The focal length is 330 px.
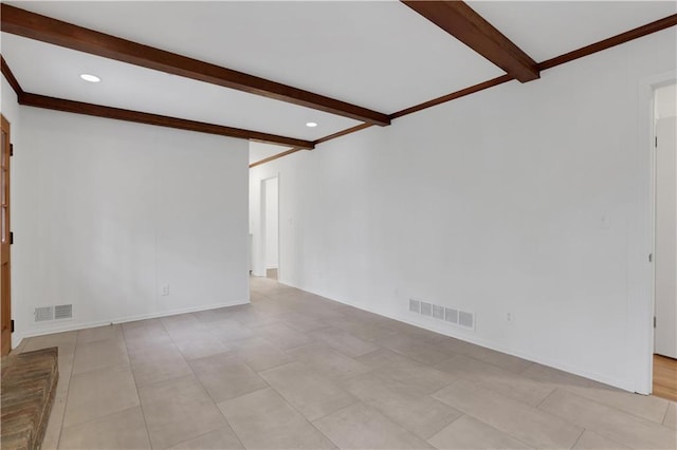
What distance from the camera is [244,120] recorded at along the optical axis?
4.71m

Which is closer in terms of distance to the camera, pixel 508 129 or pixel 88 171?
pixel 508 129

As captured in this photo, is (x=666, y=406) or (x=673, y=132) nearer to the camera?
(x=666, y=406)

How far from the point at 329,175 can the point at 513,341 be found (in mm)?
3580

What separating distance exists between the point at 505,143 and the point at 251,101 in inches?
112

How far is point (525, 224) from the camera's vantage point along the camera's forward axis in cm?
316

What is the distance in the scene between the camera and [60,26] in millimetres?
2346

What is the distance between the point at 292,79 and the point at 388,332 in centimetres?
299

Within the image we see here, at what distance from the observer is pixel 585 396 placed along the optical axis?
249 cm

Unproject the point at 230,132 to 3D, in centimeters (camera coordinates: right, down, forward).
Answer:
(-164, -140, 504)

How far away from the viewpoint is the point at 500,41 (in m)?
2.53

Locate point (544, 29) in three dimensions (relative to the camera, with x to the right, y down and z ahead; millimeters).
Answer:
(1533, -1462, 2486)

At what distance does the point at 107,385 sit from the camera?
8.81ft

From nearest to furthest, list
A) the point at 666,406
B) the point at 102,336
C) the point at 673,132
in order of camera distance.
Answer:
the point at 666,406 < the point at 673,132 < the point at 102,336

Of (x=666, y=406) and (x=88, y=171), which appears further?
(x=88, y=171)

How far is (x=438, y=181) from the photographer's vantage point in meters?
3.93

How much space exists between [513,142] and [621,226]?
115 centimetres

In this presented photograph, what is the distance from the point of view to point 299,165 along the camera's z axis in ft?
20.6

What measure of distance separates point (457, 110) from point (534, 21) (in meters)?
1.35

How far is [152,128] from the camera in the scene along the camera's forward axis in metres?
4.59

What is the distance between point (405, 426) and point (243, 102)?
3.67 m

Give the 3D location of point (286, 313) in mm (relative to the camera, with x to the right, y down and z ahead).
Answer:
(-746, 1258, 4754)

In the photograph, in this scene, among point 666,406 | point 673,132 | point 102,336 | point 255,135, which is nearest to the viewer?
point 666,406
